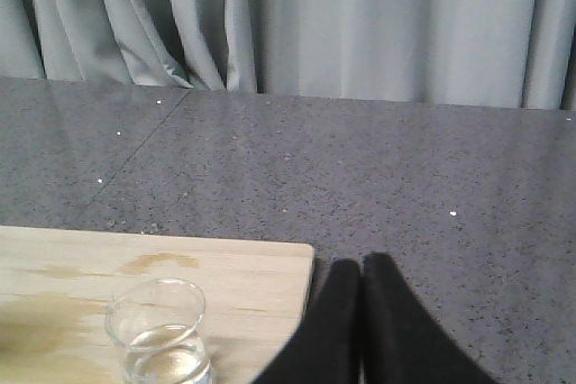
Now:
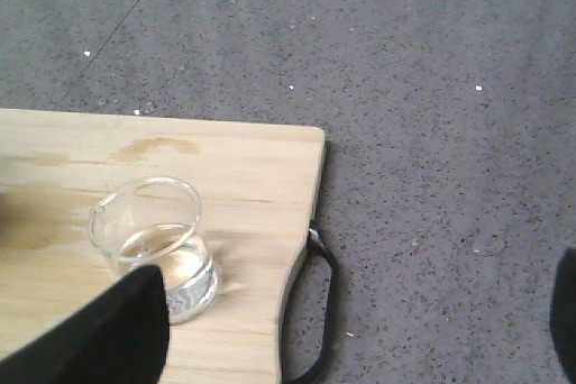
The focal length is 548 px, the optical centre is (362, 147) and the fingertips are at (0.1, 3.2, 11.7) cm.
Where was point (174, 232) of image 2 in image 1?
[178, 331]
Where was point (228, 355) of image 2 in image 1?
out of view
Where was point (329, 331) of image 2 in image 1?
out of view
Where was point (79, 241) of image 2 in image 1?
[84, 346]
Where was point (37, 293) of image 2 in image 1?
out of view
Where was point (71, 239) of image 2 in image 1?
[77, 344]
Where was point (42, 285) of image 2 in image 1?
out of view
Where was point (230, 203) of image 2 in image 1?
[226, 312]
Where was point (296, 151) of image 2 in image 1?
[288, 265]
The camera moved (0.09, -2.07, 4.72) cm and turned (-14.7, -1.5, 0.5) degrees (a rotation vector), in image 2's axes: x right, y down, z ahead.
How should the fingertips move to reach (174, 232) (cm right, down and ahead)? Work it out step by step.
In image 1: (178, 331)
Lens distortion: small
With the camera's turn undone = (178, 331) rotated by (14.7, 1.5, -0.5) degrees = (204, 185)
Shift in y = 185 - 232 = -47 px
Pixels from centre = 185 - 147 = 38 px
Depth = (focal length * move down - pixels from centre * move ahead) / shift = (548 * (-2.07) - 38 * 4.72) / (-47) = (-1134.36 - 179.36) / (-47) = -1313.72 / (-47) = 28.0 cm
Right of the camera = (x - centre x) * depth / focal length = (174 - 362) * 28.0 / 548 = -9.6 cm
Down from the camera = (y - centre y) * depth / focal length = (232 - 147) * 28.0 / 548 = 4.3 cm
Offset = (right, down, depth) - fingertips = (-9.6, 4.3, 28.0) - (0.1, 3.2, 11.7) = (-9.7, 1.1, 16.3) cm
Would closing now pinch that exact spot? no
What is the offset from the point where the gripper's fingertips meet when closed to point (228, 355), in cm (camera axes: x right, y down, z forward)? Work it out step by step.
In image 1: out of view, so can't triangulate
Depth ≈ 26.5 cm
Right of the camera ≈ -6.4 cm
Down from the camera ≈ 9.9 cm
Offset = (right, down, depth) - fingertips = (-6.4, 9.9, 26.5) - (0.1, 3.2, 11.7) = (-6.5, 6.7, 14.8) cm
Would closing now pinch that exact spot? no
